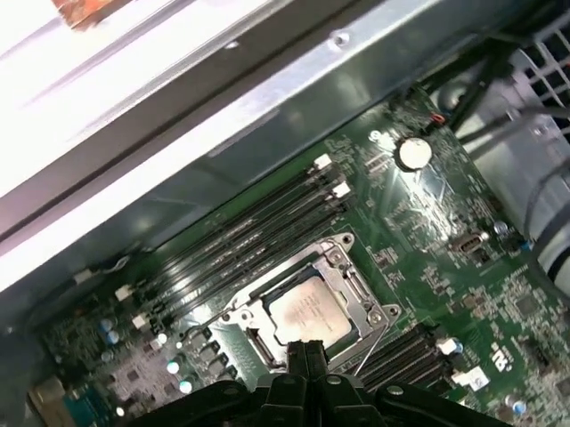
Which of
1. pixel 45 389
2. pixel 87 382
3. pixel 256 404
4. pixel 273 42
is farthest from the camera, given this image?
pixel 87 382

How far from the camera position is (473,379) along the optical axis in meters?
0.227

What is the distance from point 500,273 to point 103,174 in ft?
0.781

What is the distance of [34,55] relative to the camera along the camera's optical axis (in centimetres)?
25.3

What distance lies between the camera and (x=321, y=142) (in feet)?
0.757

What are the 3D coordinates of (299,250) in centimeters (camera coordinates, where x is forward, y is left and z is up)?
(22.9, -1.1, -2.1)

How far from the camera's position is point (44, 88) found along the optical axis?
10.01 inches

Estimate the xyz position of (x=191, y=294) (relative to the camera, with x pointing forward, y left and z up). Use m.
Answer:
(0.231, 0.060, -0.050)

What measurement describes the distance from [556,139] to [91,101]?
0.325 m

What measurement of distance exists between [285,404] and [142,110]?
81 mm

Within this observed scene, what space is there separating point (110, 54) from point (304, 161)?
163 millimetres

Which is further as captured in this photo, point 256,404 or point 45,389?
point 45,389

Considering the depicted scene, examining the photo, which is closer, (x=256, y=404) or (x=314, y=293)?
(x=256, y=404)

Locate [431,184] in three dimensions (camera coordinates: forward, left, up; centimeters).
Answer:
(22.9, -9.6, 2.1)

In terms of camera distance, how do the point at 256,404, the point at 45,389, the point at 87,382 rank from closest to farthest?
the point at 256,404 → the point at 45,389 → the point at 87,382

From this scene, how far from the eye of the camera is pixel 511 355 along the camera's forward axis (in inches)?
8.93

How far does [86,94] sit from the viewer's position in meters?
0.254

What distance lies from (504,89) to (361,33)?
220mm

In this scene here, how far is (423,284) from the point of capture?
0.229 m

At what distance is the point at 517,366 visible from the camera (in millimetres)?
227

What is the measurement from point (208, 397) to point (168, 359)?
5.87 inches

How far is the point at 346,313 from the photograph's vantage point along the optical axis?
0.223m

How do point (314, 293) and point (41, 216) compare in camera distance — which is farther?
point (314, 293)
